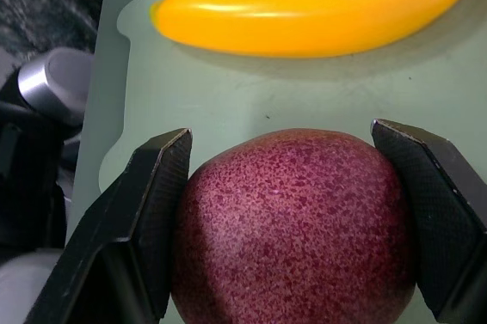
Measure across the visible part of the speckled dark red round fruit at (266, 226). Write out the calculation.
True span: about 5.0 cm
Endpoints: (176, 226), (410, 226)
Span in pixels = 410 - 176 = 234 px
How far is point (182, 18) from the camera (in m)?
0.15
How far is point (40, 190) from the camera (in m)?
0.30
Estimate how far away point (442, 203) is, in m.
0.06
